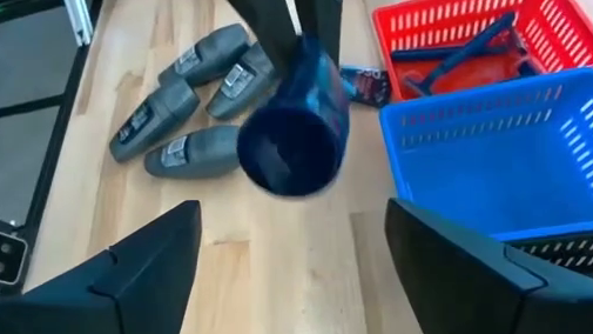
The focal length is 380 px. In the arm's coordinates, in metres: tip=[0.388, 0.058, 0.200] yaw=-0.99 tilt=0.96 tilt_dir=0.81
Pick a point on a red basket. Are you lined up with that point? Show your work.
Red basket: at (438, 20)
Going straight down, the gripper lands at: (302, 222)
Error right in the image ≈ 0.101 m
Error up in the image ≈ 0.253 m
Image right, in the arm's axes = (cos(yaw), sin(yaw)) = (cos(-0.99), sin(-0.99)) = (0.549, -0.836)
Image up, in the arm's axes = (-sin(yaw), cos(yaw)) = (0.836, 0.549)
Move = error right · image right + error up · image up = 0.101 · (0.549, -0.836) + 0.253 · (0.836, 0.549) = (0.267, 0.054) m
Goal = tip + move = (0.388, 0.058) + (0.267, 0.054) = (0.655, 0.112) m
Distance to move = √(0.267² + 0.054²) = 0.272 m
Lined up (within 0.02 m)? 0.272 ≥ 0.02, so no
